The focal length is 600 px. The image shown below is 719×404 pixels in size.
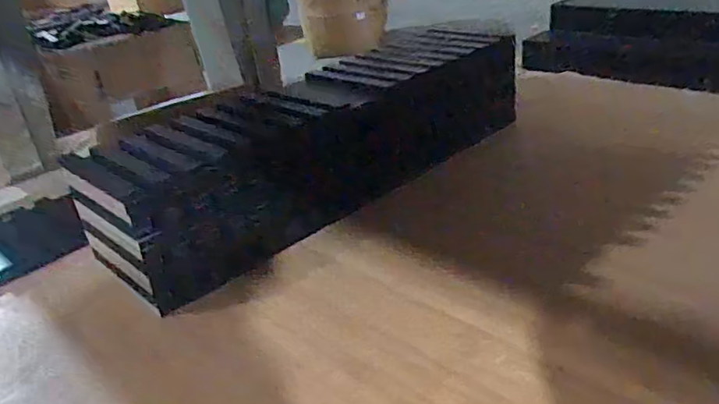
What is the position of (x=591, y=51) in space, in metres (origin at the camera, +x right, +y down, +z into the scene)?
(0.826, -0.538, 2.131)

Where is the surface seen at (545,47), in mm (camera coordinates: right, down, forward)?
(676, -559, 2174)

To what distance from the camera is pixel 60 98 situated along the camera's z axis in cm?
208.7

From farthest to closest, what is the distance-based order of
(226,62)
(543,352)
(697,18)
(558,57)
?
(558,57)
(697,18)
(226,62)
(543,352)

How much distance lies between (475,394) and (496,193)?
0.517 m

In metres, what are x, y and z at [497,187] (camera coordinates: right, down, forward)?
(0.228, -0.024, 0.986)

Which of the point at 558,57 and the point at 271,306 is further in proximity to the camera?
the point at 558,57

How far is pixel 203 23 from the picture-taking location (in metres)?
1.567

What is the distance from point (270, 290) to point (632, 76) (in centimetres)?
183.4

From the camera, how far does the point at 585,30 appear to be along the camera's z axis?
2.128 metres

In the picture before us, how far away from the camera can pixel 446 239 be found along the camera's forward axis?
0.890 m

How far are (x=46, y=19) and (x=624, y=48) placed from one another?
6.549 ft

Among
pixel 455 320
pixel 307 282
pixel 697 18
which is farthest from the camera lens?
pixel 697 18

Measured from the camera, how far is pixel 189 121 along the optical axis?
794mm

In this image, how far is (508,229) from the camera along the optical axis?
3.058 ft

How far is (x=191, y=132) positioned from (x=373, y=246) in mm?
275

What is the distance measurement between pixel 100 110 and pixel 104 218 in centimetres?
166.0

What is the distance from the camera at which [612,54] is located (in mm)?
2108

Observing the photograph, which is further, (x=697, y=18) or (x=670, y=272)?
(x=697, y=18)

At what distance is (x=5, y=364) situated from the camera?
60.6cm

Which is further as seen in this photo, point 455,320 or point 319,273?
point 319,273

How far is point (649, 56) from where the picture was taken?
202.8 cm

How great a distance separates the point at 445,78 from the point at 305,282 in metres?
0.479
